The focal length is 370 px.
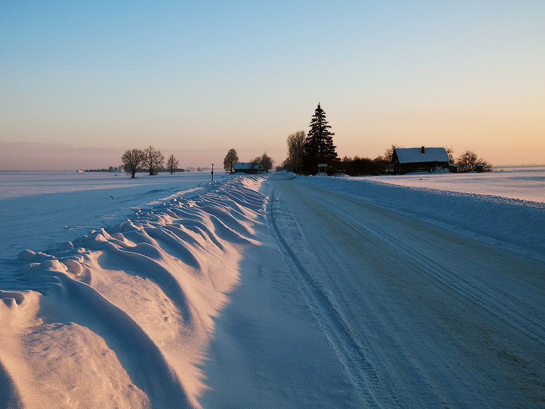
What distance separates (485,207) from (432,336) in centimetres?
887

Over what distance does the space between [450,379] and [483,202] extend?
1026 centimetres

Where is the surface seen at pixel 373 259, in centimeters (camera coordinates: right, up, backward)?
(179, -100, -695)

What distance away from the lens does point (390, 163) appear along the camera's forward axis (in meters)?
77.0

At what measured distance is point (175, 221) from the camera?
8467 mm

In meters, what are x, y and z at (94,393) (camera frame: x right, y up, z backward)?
(-1.30, -1.38, -2.59)

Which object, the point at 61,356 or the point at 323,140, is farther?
the point at 323,140

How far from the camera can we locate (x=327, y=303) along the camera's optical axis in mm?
4861

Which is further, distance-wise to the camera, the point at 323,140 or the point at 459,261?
the point at 323,140

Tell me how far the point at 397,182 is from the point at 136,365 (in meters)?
36.2

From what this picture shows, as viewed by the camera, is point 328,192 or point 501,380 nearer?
point 501,380

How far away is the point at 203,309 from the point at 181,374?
1.42m

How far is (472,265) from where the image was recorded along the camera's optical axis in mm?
6607

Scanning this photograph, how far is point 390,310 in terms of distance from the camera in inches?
183

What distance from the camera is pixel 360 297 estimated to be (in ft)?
16.6

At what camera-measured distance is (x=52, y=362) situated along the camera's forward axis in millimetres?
2690

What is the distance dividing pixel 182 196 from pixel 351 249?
1262 cm

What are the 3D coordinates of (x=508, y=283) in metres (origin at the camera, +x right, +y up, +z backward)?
(3.36, -1.15, -5.68)

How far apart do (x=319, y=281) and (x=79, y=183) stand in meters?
47.3

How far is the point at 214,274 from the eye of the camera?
582 cm

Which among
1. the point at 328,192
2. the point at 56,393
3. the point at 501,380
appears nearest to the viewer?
the point at 56,393

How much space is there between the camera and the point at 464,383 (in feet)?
10.6

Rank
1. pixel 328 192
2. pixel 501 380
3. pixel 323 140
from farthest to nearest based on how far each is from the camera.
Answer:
pixel 323 140, pixel 328 192, pixel 501 380
